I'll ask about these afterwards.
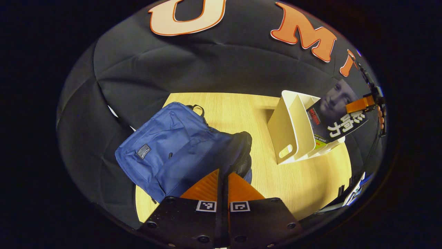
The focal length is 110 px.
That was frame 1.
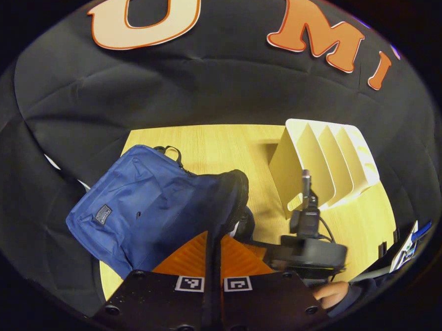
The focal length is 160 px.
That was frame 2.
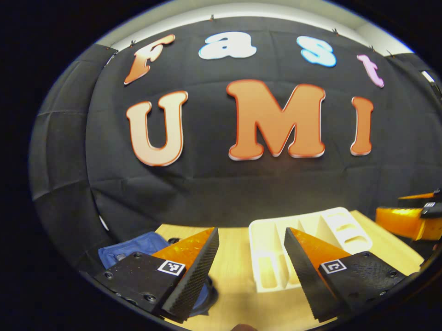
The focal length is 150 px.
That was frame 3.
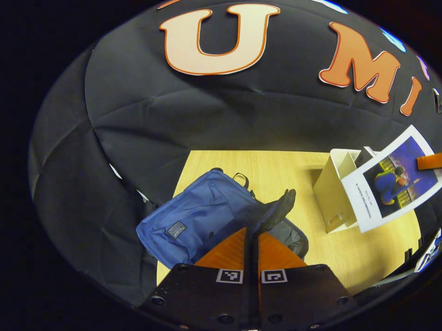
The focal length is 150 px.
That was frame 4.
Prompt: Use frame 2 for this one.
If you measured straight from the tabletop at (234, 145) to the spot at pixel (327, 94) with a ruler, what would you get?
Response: approximately 17.6 inches

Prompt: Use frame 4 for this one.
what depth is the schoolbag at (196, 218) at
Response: approximately 11.2 inches

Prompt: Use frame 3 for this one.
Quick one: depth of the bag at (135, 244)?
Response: approximately 15.9 inches

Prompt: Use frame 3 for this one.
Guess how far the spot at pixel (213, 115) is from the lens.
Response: approximately 19.0 inches

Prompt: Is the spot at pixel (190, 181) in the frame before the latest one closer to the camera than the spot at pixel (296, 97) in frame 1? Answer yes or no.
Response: no

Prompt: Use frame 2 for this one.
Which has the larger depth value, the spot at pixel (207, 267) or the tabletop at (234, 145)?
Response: the tabletop at (234, 145)

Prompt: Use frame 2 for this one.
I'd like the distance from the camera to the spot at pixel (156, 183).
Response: approximately 12.8 inches

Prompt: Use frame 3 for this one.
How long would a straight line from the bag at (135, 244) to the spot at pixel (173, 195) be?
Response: approximately 12.0 inches

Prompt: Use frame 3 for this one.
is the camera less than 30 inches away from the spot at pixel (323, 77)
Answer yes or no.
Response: yes

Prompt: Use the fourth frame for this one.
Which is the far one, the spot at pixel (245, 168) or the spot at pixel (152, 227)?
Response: the spot at pixel (245, 168)

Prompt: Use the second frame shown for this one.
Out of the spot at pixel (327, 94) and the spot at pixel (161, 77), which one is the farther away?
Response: the spot at pixel (327, 94)

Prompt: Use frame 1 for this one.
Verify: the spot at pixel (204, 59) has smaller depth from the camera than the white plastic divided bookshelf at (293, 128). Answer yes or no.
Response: no

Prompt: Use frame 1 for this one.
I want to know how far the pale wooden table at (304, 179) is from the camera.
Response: approximately 12.1 inches

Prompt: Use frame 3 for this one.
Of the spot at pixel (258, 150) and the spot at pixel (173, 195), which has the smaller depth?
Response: the spot at pixel (258, 150)

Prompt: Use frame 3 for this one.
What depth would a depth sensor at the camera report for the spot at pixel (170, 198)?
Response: approximately 24.8 inches

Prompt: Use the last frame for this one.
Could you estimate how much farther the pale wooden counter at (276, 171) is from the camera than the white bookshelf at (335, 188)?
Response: approximately 9.1 inches

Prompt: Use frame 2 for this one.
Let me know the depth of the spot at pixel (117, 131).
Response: approximately 20.3 inches

